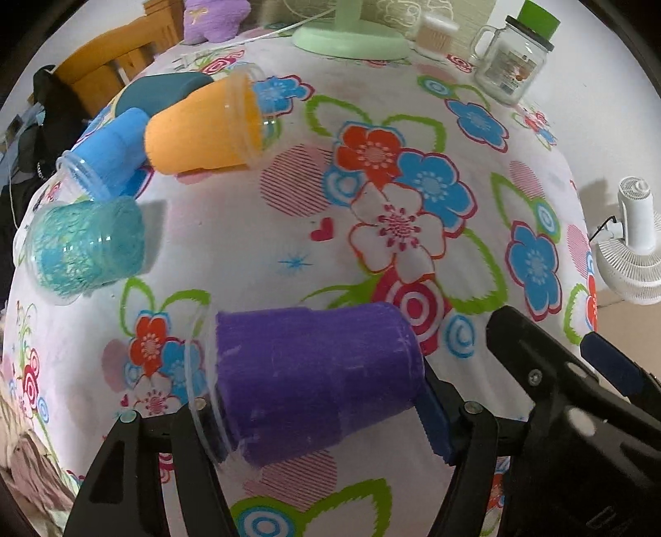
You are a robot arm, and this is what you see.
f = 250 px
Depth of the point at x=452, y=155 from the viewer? around 18.2 cm
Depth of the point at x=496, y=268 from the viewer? around 15.8 cm
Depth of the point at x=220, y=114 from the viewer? around 10.5 cm
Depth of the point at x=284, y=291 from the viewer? around 14.4 cm
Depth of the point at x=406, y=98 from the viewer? around 20.0 cm
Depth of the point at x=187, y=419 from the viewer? around 6.2 cm
